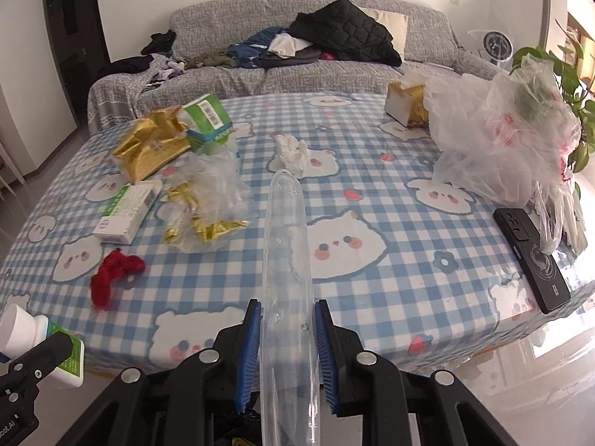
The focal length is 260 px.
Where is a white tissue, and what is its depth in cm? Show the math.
Pixel: (292, 152)
Edge pixels: (276, 157), (310, 155)
Size in pixels = sqrt((310 - 276)^2 + (157 - 155)^2) = 34 px
Physical size: about 4.5 cm
Depth = focal length * physical size / size in pixels = 260 * 4.5 / 34 = 34.4 cm
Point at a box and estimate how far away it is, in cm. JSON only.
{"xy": [121, 220], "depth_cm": 27.1}
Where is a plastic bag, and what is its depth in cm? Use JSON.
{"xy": [208, 206], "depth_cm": 24.6}
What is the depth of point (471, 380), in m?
0.529
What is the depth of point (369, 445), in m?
0.047
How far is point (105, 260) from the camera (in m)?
0.226
